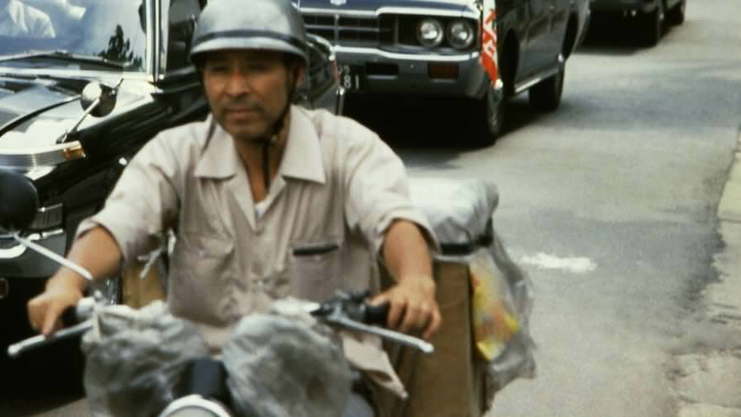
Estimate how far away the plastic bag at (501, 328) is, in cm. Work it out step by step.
Edges: (493, 235), (505, 387)
True size ~ 32.6 cm
Apparent size = sqrt((505 - 493)**2 + (387 - 235)**2) = 152 px
Focal length ~ 1940 px
Depth = focal length * true size / apparent size = 1940 * 32.6 / 152 = 416.1 cm
